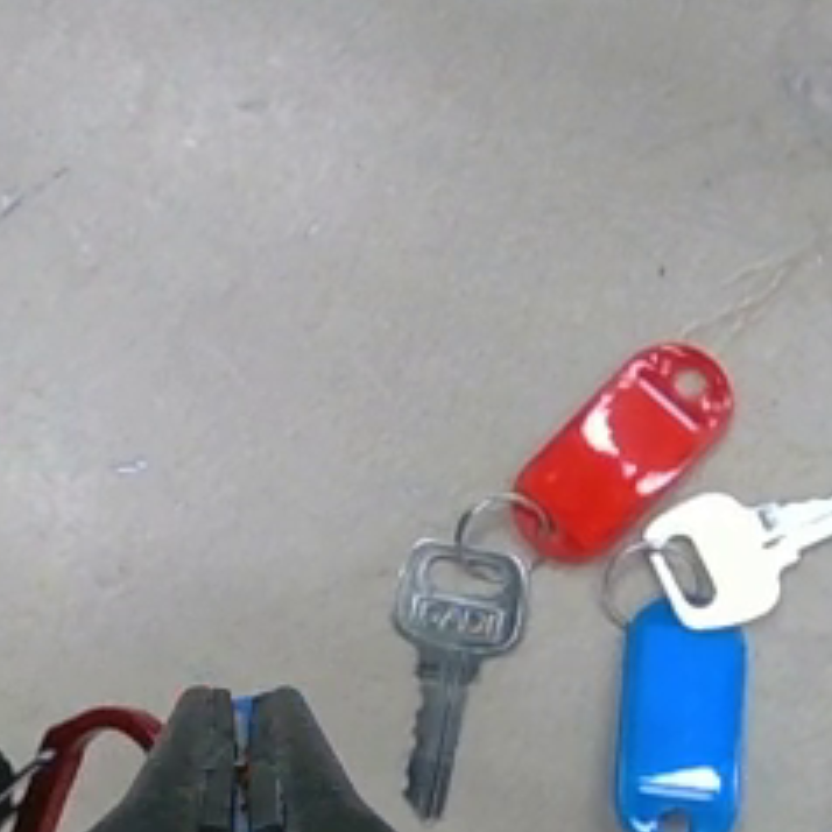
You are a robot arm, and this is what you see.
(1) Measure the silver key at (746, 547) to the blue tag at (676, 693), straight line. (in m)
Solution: 0.031 m
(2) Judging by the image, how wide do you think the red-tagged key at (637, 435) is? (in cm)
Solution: 2.2 cm
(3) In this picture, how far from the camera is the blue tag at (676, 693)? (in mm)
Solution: 251 mm
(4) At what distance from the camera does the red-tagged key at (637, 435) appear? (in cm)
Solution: 25.8 cm
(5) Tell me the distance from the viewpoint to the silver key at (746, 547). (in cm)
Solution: 25.4 cm
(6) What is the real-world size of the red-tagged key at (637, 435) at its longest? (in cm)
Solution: 4.9 cm
